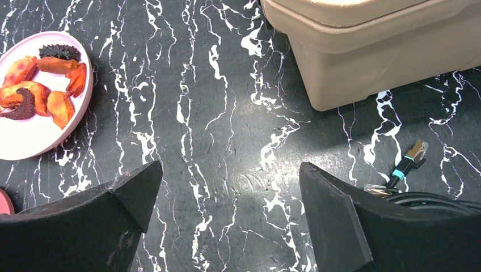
Estimate the camera-relative 3D coordinates of the orange-red food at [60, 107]. Units: centimetres. Axes: x right, y down, z forward. (-25.2, -4.3, 34.0)
